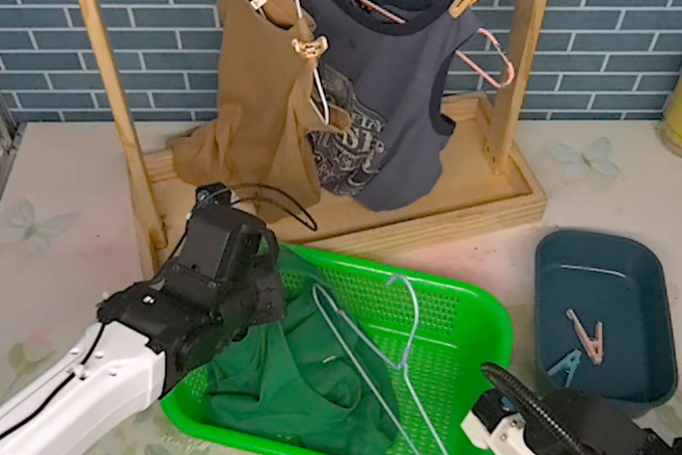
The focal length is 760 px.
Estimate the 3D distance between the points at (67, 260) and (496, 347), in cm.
62.4
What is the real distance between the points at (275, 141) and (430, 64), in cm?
21.1
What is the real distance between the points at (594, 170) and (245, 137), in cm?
54.0
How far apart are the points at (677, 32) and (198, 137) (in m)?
0.728
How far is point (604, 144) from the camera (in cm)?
122.3
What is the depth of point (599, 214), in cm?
113.6
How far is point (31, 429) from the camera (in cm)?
48.5
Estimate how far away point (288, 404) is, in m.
0.855
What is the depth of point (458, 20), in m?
0.801
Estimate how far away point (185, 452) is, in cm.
89.6
